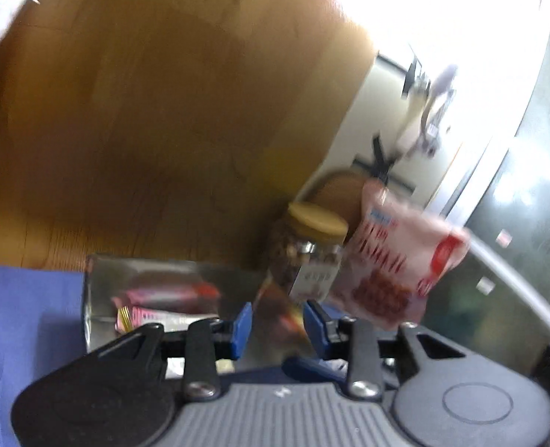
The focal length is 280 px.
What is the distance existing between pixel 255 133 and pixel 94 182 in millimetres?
192

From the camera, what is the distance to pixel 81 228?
0.270 meters

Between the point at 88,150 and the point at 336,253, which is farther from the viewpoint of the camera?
the point at 336,253

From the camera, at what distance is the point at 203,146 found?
0.965 feet

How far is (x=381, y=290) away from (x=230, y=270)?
28.0 centimetres

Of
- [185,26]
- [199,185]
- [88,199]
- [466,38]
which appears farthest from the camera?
[466,38]

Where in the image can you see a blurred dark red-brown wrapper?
(279,314)

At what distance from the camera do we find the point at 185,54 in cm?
22.5

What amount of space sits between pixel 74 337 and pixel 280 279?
258 millimetres

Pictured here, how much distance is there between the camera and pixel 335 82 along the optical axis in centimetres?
31.5

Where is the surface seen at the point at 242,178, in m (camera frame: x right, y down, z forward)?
(-0.040, -0.057, 0.342)

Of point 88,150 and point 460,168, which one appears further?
point 460,168

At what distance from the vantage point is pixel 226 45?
9.29 inches

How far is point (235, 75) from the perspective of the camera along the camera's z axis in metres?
0.261

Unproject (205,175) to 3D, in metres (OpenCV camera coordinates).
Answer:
(-0.082, -0.057, 0.317)

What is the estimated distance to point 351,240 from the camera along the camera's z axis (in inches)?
18.33

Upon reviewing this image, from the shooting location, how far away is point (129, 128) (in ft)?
0.799

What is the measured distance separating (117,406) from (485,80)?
818mm
